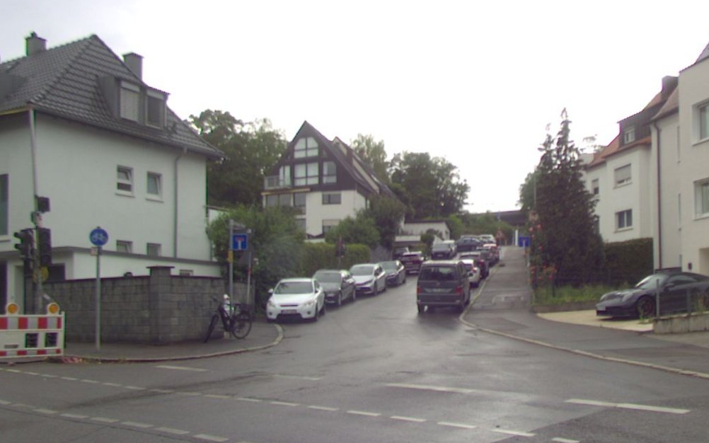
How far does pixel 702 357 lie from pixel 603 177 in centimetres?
3743

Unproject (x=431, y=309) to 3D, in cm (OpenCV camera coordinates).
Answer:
(304, 340, 2753)

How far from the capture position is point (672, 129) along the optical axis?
31.7 metres

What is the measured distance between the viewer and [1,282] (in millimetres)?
27105

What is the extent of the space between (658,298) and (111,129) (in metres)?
20.6

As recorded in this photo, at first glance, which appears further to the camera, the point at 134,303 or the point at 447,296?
the point at 447,296

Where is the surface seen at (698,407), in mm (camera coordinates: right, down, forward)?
(3984, 2088, 7753)

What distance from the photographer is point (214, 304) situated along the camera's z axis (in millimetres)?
19332

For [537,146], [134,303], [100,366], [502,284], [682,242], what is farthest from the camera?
[502,284]

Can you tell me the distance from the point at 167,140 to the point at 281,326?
34.5ft

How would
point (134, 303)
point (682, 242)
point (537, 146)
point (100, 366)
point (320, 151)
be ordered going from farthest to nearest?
1. point (320, 151)
2. point (537, 146)
3. point (682, 242)
4. point (134, 303)
5. point (100, 366)

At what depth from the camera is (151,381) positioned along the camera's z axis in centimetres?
1223

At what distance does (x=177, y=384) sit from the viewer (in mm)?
11947

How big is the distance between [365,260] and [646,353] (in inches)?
1273

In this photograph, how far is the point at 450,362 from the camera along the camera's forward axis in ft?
45.1

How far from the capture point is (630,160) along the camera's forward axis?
145 feet

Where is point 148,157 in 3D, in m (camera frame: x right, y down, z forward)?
(-8.36, -2.48, 30.02)

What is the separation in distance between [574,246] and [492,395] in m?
25.9

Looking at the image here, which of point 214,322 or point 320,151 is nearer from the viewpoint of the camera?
point 214,322

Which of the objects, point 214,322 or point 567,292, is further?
point 567,292

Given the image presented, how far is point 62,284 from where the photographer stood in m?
20.7

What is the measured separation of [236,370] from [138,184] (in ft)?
57.2

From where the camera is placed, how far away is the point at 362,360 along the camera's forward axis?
14.5 metres
